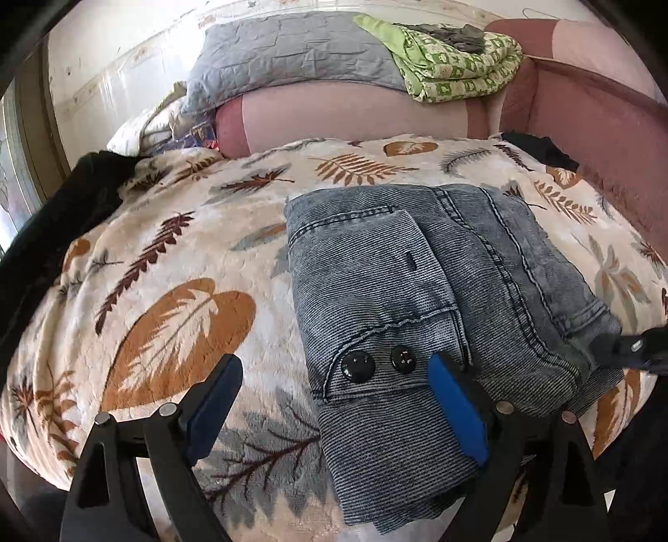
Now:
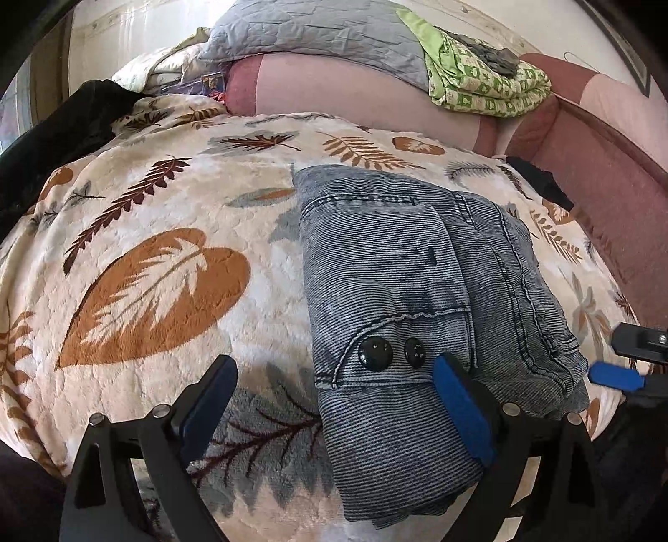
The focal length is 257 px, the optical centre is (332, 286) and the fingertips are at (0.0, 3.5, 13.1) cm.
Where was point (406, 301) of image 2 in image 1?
[389, 311]
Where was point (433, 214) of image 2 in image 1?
[407, 218]
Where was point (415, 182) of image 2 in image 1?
[392, 189]
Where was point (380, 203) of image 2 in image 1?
[357, 220]
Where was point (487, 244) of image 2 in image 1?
[471, 235]
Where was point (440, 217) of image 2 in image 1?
[416, 219]
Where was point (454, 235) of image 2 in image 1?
[432, 234]
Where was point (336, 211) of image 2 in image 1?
[314, 238]
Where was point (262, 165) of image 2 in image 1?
[260, 204]
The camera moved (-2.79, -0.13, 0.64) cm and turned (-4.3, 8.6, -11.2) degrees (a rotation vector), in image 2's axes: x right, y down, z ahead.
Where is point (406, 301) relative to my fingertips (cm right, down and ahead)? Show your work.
Same point in image 1: (389, 311)
Lens distortion: small
Without the rotation = (389, 311) rotated by (4.3, -8.6, 11.2) degrees = (346, 298)
Parallax in x = 346 - 406 = -60 px
Pixels from centre = 346 - 332 = 14 px
Depth = (focal length × move right - pixels from centre × move ahead) / parallax = (257 × (-2.79) - 14 × 0.64) / (-60) = (-717.03 - 8.96) / (-60) = -725.99 / (-60) = 12.1 cm
Right of the camera = (x - centre x) × depth / focal length = (406 - 332) × 12.1 / 257 = 3.5 cm
Down from the camera = (y - centre y) × depth / focal length = (301 - 286) × 12.1 / 257 = 0.7 cm
From the fingertips = (right, down, depth) - fingertips = (3.5, 0.7, 12.1) - (0.0, 3.5, 13.1) = (3.5, -2.8, -1.0) cm
Between the fingers? no
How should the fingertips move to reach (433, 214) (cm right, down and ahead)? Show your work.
Same point in image 1: (407, 218)
Lens distortion: small
Without the rotation = (407, 218) rotated by (4.3, -8.6, 11.2) degrees = (381, 212)
Parallax in x = 381 - 433 = -52 px
Pixels from centre = 381 - 332 = 49 px
Depth = (focal length × move right - pixels from centre × move ahead) / parallax = (257 × (-2.79) - 49 × 0.64) / (-52) = (-717.03 - 31.36) / (-52) = -748.39 / (-52) = 14.4 cm
Right of the camera ≈ 6.2 cm
Down from the camera ≈ -4.5 cm
From the fingertips = (right, down, depth) - fingertips = (6.2, -4.5, 14.4) - (0.0, 3.5, 13.1) = (6.2, -8.0, 1.3) cm
Between the fingers? no
